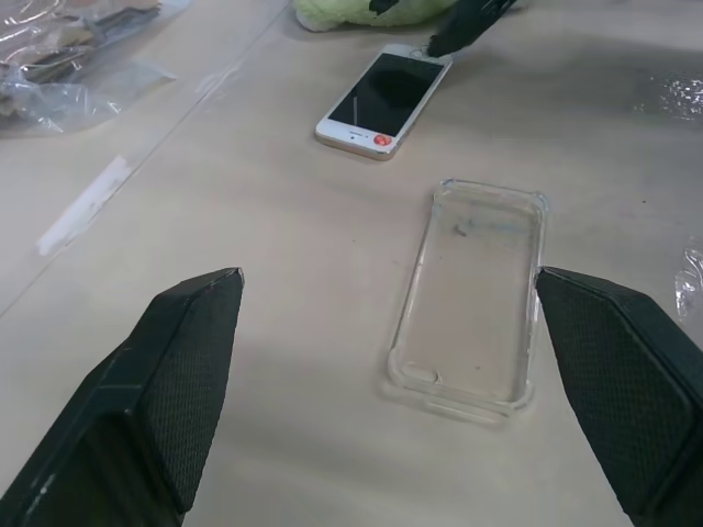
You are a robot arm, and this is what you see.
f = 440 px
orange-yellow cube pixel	Not in the image.
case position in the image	(471, 298)
